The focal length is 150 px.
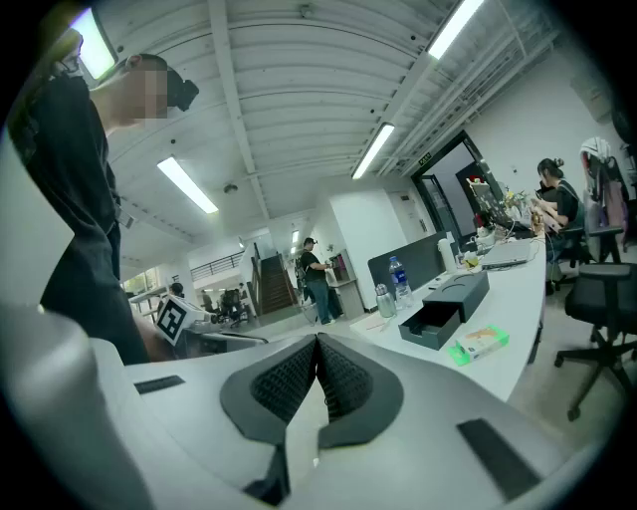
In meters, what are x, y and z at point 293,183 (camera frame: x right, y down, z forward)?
(-0.494, -1.427, 2.757)

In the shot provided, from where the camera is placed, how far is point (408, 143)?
2.23 meters

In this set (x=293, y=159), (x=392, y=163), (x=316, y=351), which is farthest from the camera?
(x=392, y=163)

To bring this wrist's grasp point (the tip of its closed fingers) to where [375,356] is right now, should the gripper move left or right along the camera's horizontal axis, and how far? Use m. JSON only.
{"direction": "right", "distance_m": 0.038}

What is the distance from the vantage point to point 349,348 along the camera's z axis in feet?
0.27

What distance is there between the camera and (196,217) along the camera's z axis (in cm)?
254.1

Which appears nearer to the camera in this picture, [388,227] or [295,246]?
[388,227]

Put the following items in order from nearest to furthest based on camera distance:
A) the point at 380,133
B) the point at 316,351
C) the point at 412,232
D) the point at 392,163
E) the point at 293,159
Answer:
the point at 316,351, the point at 380,133, the point at 293,159, the point at 392,163, the point at 412,232

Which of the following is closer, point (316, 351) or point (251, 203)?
point (316, 351)

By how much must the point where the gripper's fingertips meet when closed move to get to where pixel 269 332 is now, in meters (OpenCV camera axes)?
(-1.072, 1.599, 2.925)

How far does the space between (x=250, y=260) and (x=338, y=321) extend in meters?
2.58

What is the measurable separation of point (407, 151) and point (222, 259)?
5.01 metres

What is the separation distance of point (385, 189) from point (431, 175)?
5.378 feet

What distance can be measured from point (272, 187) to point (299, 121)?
1.35m

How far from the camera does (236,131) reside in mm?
1211

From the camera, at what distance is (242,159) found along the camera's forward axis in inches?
70.43

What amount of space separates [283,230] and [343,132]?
8.459 ft

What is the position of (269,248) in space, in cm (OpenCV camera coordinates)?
(-125.7, -21.4, 374.8)

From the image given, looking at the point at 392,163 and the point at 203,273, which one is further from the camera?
the point at 203,273

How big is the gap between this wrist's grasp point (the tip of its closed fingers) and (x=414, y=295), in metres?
0.77

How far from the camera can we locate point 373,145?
1777mm

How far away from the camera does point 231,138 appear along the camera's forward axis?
4.626 feet

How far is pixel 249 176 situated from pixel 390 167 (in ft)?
9.46

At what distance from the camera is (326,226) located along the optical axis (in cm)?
326.6

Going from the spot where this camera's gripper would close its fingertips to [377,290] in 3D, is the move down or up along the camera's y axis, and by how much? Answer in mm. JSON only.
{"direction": "down", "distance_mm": 91}

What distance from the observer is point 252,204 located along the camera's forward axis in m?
2.94

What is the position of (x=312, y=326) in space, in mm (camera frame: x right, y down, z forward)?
(-131, 1420, 2932)
